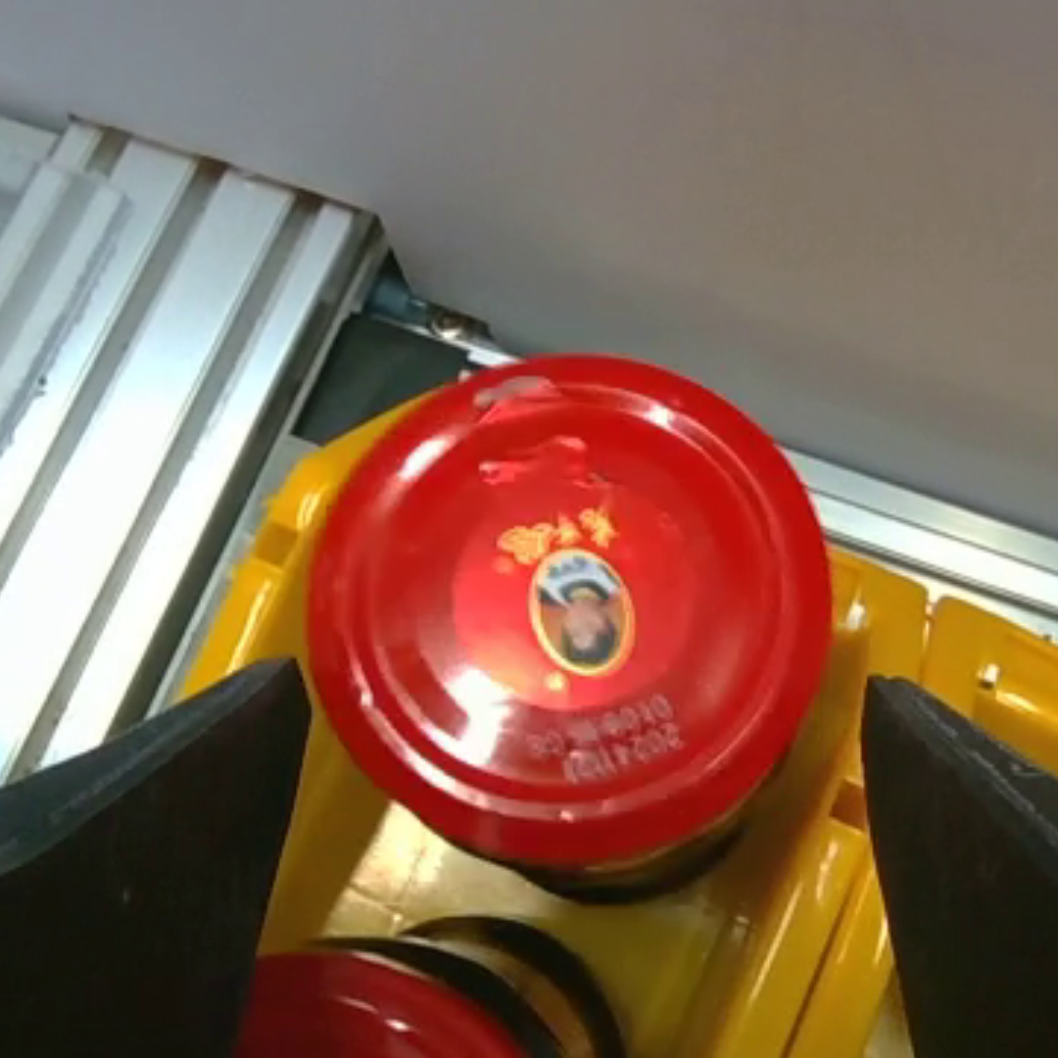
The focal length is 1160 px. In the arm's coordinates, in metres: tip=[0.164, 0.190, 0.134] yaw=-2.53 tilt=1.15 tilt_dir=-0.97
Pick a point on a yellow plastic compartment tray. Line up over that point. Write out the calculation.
Yellow plastic compartment tray: pixel (706, 1006)
Going straight down, the gripper lands at: (582, 696)
Offset right in the image ~ 0.022 m
Offset up in the image ~ -0.045 m
Image right, in the arm's axes = (cos(yaw), sin(yaw)) = (cos(-2.53), sin(-2.53)) = (-0.819, -0.574)
Image up, in the arm's axes = (-sin(yaw), cos(yaw)) = (0.574, -0.819)
Move = offset right * image right + offset up * image up = 0.022 * (-0.819, -0.574) + (-0.045) * (0.574, -0.819) = (-0.044, 0.024) m
Goal = tip + move = (0.164, 0.190) + (-0.044, 0.024) = (0.120, 0.214) m
Distance to move = sqrt((-0.044)**2 + 0.024**2) = 0.050 m
Lined up before moving (within 0.02 m)? 0.050 >= 0.02, so no
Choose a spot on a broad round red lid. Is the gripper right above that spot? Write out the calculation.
Broad round red lid: pixel (568, 598)
Going straight down, the gripper lands at: (582, 696)
Offset right in the image ~ -0.002 m
Offset up in the image ~ 0.010 m
Image right, in the arm's axes = (cos(yaw), sin(yaw)) = (cos(-2.53), sin(-2.53)) = (-0.819, -0.574)
Image up, in the arm's axes = (-sin(yaw), cos(yaw)) = (0.574, -0.819)
Move = offset right * image right + offset up * image up = -0.002 * (-0.819, -0.574) + 0.010 * (0.574, -0.819) = (0.007, -0.007) m
Goal = tip + move = (0.164, 0.190) + (0.007, -0.007) = (0.171, 0.183) m
Distance to move = sqrt(0.007**2 + (-0.007)**2) = 0.010 m
Lined up (within 0.02 m)? 0.010 < 0.02, so yes
